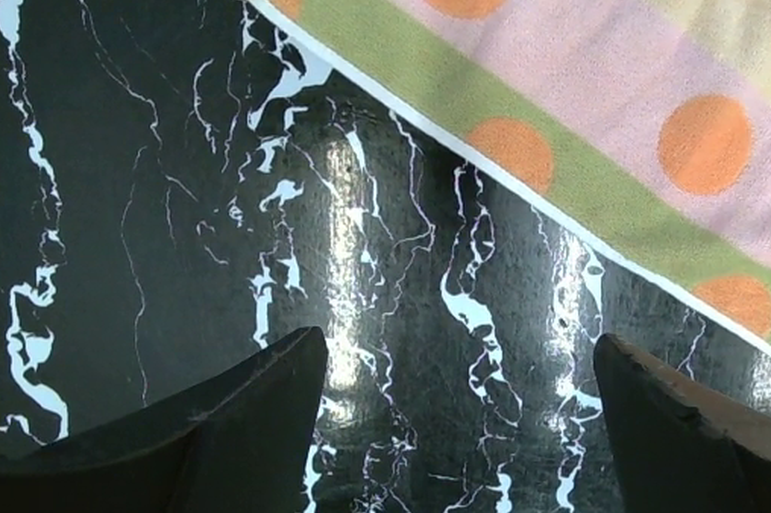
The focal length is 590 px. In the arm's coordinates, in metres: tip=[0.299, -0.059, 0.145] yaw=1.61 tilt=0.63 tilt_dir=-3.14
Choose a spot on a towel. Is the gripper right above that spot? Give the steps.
Towel: pixel (711, 84)
Where the gripper would land: (456, 246)
Offset right in the picture ≈ 0.112 m
Offset up in the picture ≈ 0.075 m
Picture right, in the arm's axes = (cos(yaw), sin(yaw)) = (cos(1.61), sin(1.61)) = (-0.039, 0.999)
Picture up, in the arm's axes = (-sin(yaw), cos(yaw)) = (-0.999, -0.039)
Move = offset right × picture right + offset up × picture up = 0.112 × (-0.039, 0.999) + 0.075 × (-0.999, -0.039) = (-0.079, 0.109) m
Goal = tip + move = (0.299, -0.059) + (-0.079, 0.109) = (0.220, 0.050) m
Length of the move = √((-0.079)² + 0.109²) = 0.135 m
Lined up (within 0.02 m)? 0.135 ≥ 0.02, so no
